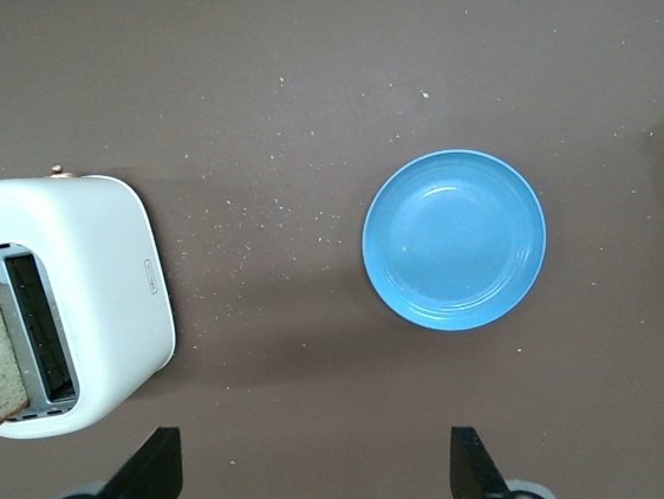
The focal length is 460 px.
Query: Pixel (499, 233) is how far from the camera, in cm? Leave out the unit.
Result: 50.3
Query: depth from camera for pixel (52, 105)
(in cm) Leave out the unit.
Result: 51.1
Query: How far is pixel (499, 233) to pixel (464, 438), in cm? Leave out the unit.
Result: 40.2
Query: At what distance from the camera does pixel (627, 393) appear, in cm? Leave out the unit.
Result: 53.4
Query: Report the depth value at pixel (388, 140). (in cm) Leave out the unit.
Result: 50.2
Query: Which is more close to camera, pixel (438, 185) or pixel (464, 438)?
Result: pixel (464, 438)
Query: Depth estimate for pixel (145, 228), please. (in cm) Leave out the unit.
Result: 50.4
